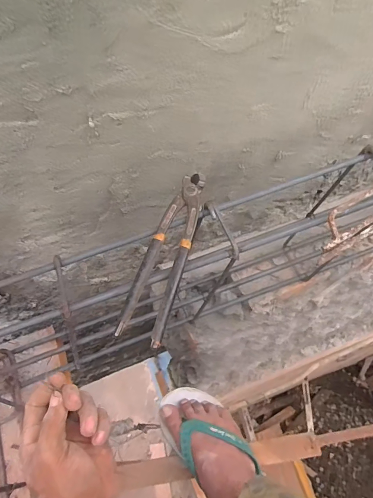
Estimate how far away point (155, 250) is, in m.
0.394
